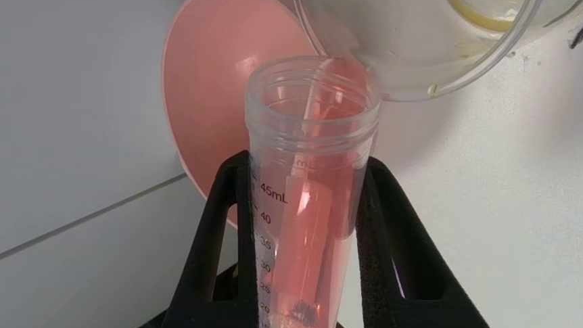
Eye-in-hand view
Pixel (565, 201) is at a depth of 22.4 centimeters.
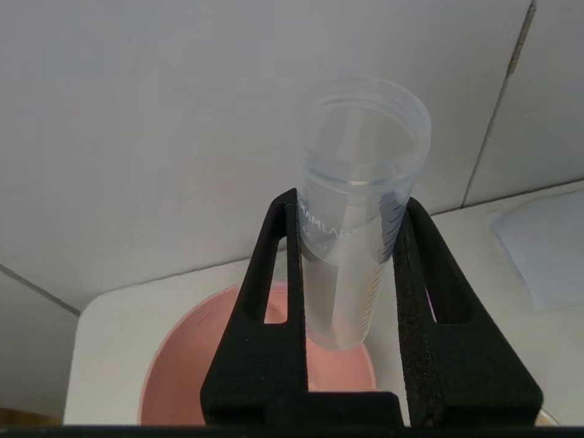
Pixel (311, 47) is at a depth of 21.4 centimeters.
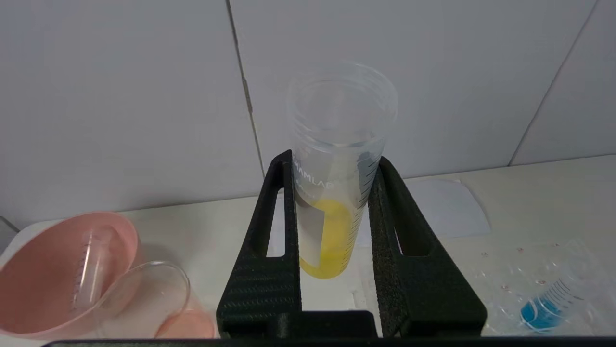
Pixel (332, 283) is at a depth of 39.0 centimeters.
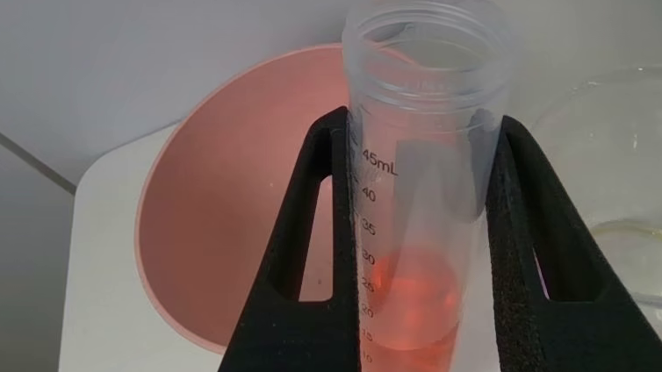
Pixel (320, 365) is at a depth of 7.3 centimeters.
